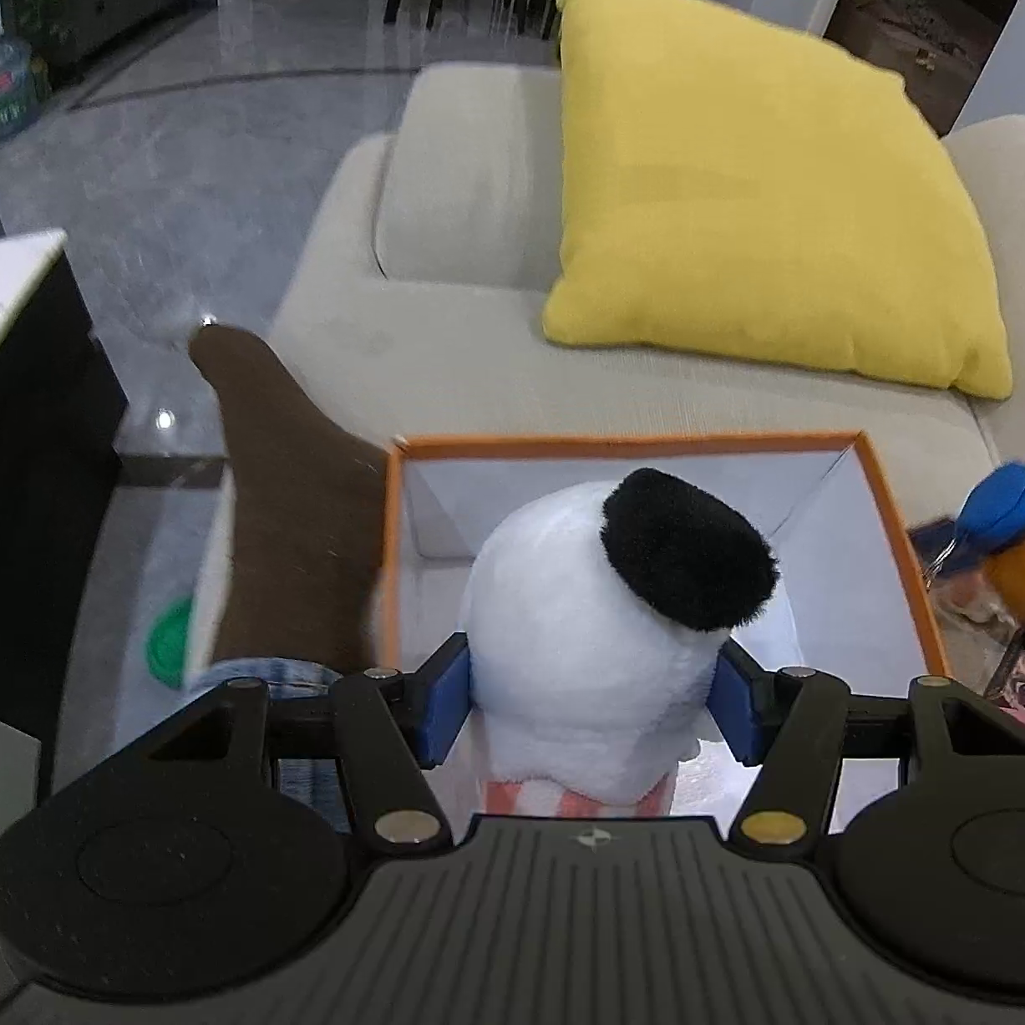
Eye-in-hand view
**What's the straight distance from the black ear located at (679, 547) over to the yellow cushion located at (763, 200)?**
approximately 0.394 metres

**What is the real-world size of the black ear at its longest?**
approximately 0.038 metres

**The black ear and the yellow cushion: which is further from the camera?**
the yellow cushion

